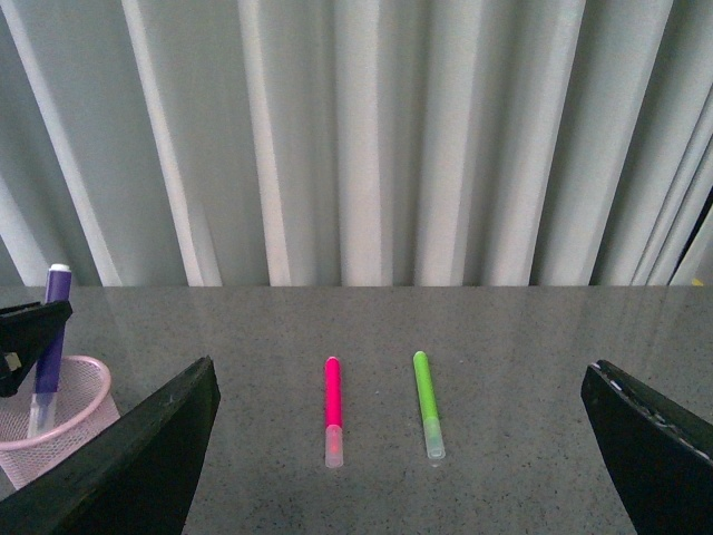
how much sideways and how much vertical for the gripper to target the purple pen seen at 42,407
Give it in centimetres. -> left 25.1 / down 19.0
Would the jaws have to travel up or down in the wrist-cam image to be aimed directly at the pink pen seen at 332,379? -> down
How much lateral travel brings the tool tip in line with the pink pen seen at 332,379? Give it in centimetres. -> left 3.5
In this picture, how far from the camera is the purple pen seen at 42,407? Give it in centimetres. Leave out the unit. -> 33.9
